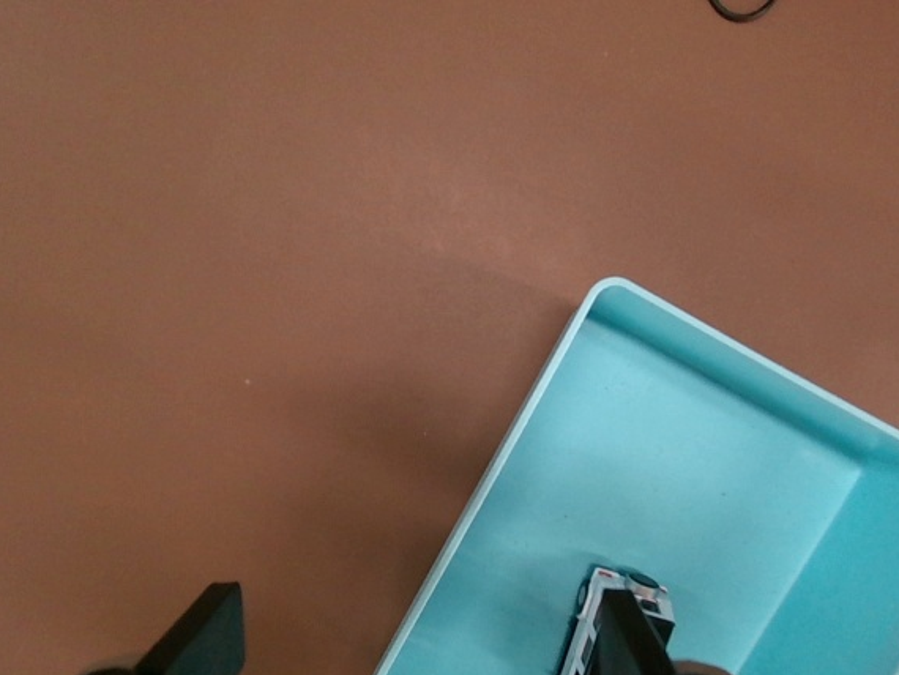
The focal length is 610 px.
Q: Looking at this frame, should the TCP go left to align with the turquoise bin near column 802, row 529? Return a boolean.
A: False
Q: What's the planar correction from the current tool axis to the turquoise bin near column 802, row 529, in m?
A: Right: 0.237m, down: 0.067m
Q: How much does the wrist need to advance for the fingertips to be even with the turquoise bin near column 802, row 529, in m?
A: 0.234m
